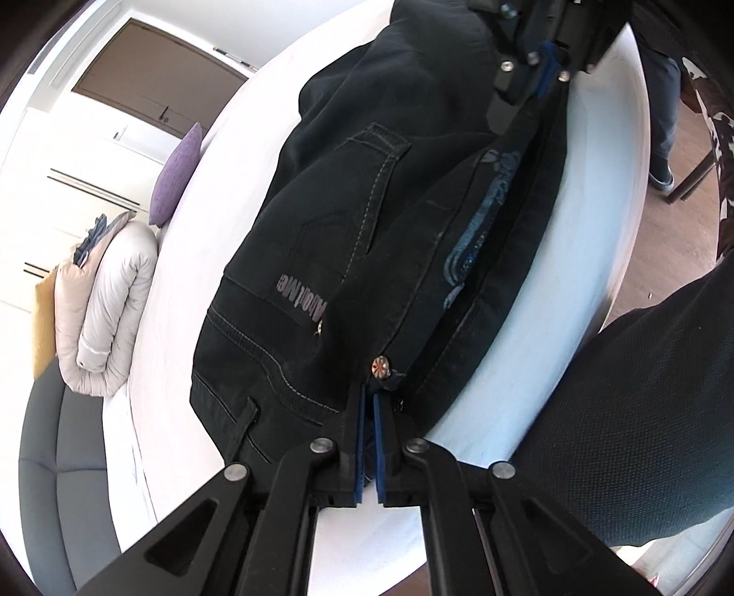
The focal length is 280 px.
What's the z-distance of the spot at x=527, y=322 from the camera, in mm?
about 105 mm
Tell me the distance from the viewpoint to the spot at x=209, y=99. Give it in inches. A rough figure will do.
about 73 in
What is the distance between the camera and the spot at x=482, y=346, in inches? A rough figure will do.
about 4 in
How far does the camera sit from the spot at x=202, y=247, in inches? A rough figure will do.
about 16 in
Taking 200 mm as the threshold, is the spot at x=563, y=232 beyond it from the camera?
no
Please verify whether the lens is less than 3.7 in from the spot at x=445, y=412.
no
